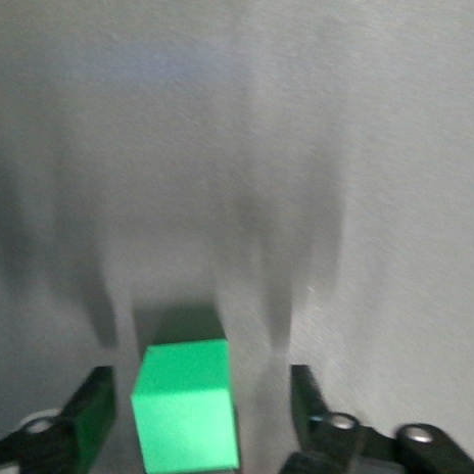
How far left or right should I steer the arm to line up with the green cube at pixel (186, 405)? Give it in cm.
0.3 cm to the left
